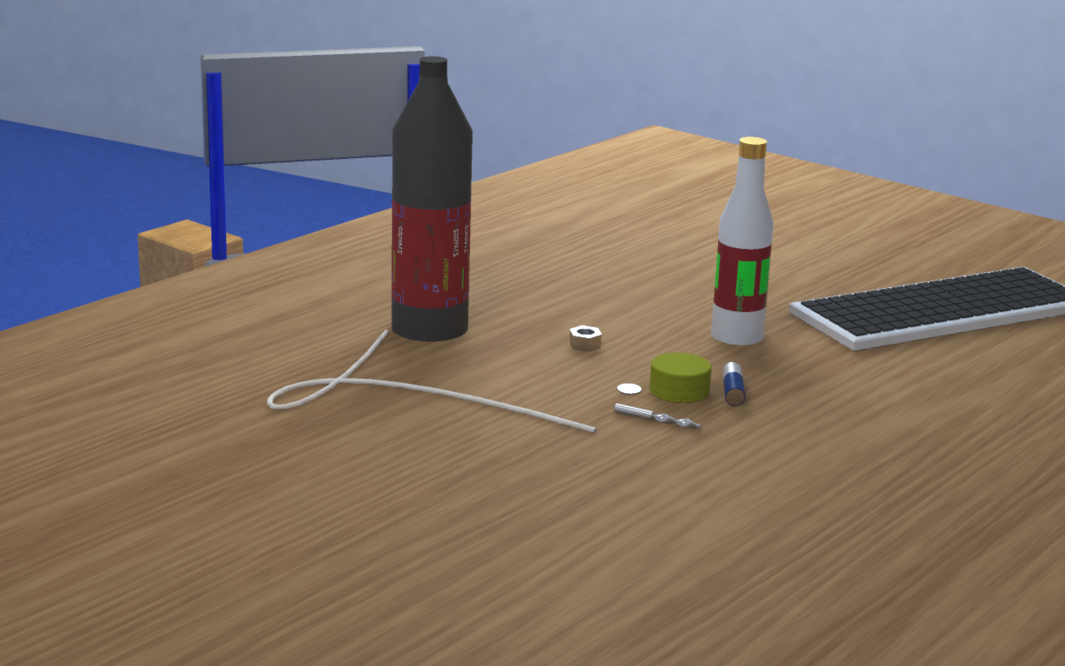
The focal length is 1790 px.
Seen from the camera, the bottle at (431, 211) lies at a depth of 1.95 m.
Depth comparison of the coin at (629, 389) and pixel (538, 2): the farther is pixel (538, 2).
Measured from the camera, pixel (473, 255) is 2.28 m away.
From where the picture was taken, pixel (765, 243) is about 1.99 m away.
Pixel (4, 40) lies at roughly 5.85 m from the camera.
In camera coordinates, pixel (1021, 300) has a depth of 2.15 m.
